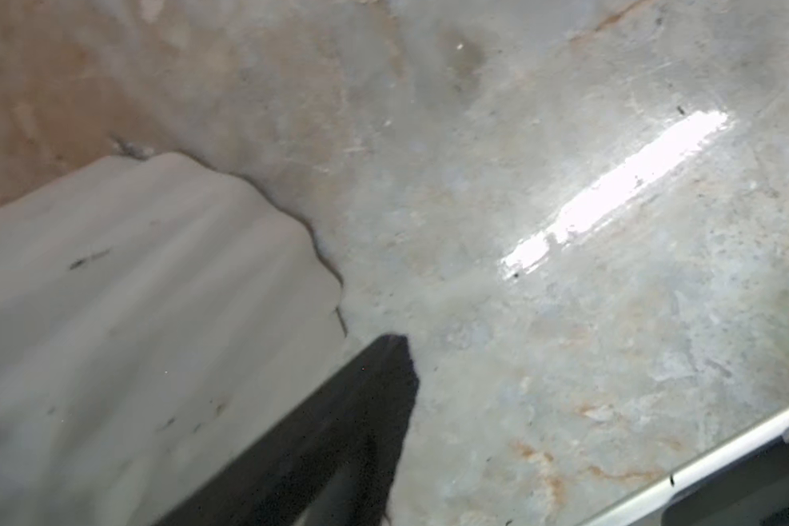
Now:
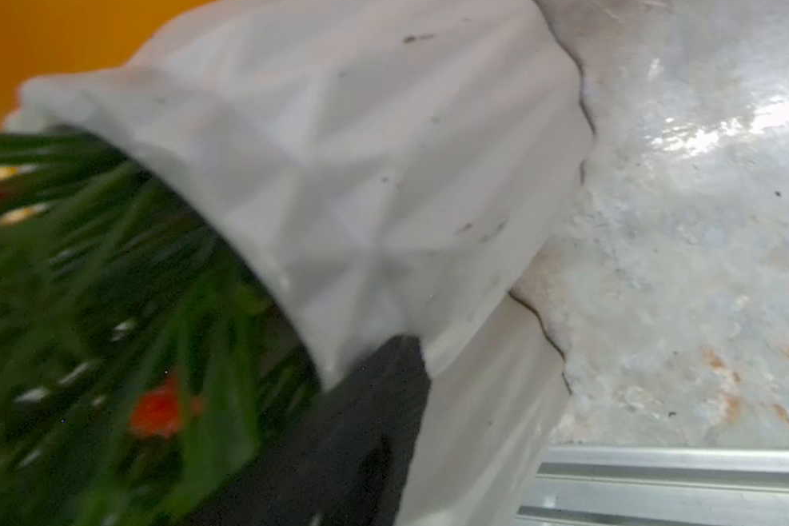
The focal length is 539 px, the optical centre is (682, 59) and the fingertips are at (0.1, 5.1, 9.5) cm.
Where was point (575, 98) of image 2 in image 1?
[310, 255]
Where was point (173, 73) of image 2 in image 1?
out of view
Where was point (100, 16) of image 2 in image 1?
out of view
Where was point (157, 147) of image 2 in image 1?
out of view
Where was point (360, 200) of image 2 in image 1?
[23, 441]
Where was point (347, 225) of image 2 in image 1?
[6, 471]
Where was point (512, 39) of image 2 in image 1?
[215, 223]
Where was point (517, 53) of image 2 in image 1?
[222, 236]
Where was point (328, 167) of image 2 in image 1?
out of view
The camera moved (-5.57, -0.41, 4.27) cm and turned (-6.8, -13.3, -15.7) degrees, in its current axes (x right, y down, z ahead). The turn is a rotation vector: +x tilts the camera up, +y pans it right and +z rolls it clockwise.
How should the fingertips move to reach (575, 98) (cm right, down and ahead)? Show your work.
In image 1: (310, 255)
Lens distortion: small
With the camera's turn undone = (310, 255) rotated by (6.8, 13.3, 15.7) degrees = (453, 91)
Parallax in x = 453 - 575 = -122 px
Pixels from centre = 453 - 682 = -229 px
Depth = (focal length * move right - pixels from centre * move ahead) / parallax = (539 * (-5.57) - (-229) * 4.27) / (-122) = (-3002.23 - (-977.83)) / (-122) = -2024.4 / (-122) = 16.6 cm
Right of the camera = (x - centre x) * depth / focal length = (575 - 682) * 16.6 / 539 = -3.3 cm
Down from the camera = (y - centre y) * depth / focal length = (98 - 59) * 16.6 / 539 = 1.2 cm
Offset = (right, down, depth) - fingertips = (-3.3, 1.2, 16.6) - (0.1, 5.1, 9.5) = (-3.4, -3.9, 7.1) cm
Between the fingers? no
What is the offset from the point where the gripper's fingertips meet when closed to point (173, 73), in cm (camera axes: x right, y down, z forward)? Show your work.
In image 1: out of view, so can't triangulate
Depth: about 9.8 cm
Right of the camera = (x - centre x) * depth / focal length = (173 - 682) * 9.8 / 539 = -9.3 cm
Down from the camera = (y - centre y) * depth / focal length = (73 - 59) * 9.8 / 539 = 0.3 cm
Offset = (right, down, depth) - fingertips = (-9.3, 0.3, 9.8) - (0.1, 5.1, 9.5) = (-9.4, -4.8, 0.3) cm
Between the fingers? no
